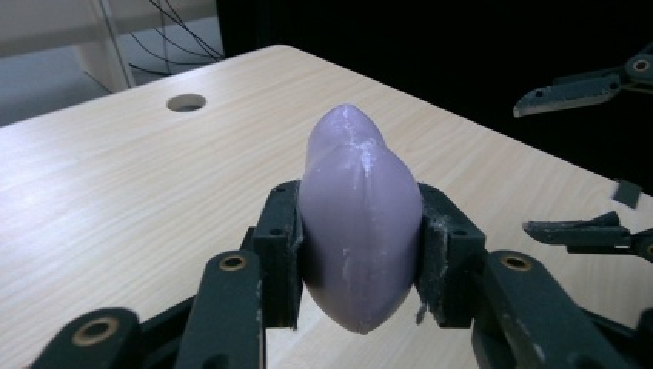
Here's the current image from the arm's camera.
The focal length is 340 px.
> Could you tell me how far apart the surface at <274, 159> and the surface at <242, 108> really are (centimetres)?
12.3 centimetres
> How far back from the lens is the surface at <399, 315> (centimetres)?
24.2 centimetres
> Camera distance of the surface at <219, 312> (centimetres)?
5.5 centimetres
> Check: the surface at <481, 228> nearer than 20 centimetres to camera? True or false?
false
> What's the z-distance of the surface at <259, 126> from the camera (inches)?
16.4 inches
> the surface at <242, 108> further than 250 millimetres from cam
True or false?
true
